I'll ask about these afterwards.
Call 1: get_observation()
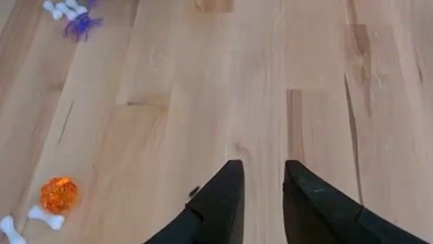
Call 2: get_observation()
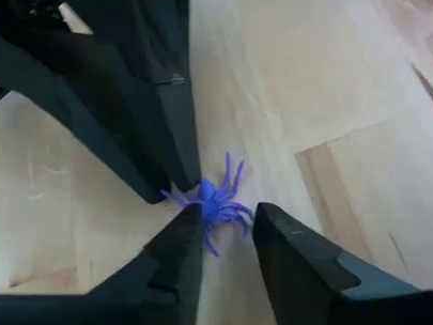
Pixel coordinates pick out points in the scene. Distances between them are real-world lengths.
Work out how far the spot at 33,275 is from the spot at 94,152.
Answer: Approximately 5.9cm.
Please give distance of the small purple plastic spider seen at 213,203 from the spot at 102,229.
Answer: Around 4.5cm.
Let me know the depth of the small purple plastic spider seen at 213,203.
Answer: Looks like 11.6cm.
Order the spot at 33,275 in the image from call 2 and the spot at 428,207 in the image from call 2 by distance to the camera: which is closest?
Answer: Going with the spot at 428,207 in the image from call 2.
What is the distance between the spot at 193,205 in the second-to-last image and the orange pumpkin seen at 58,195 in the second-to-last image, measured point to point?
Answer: Somewhere around 19.5cm.
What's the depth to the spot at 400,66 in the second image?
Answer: 11.4cm or so.
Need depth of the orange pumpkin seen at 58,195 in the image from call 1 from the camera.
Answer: It's roughly 24.1cm from the lens.
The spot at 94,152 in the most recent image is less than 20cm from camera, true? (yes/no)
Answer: yes
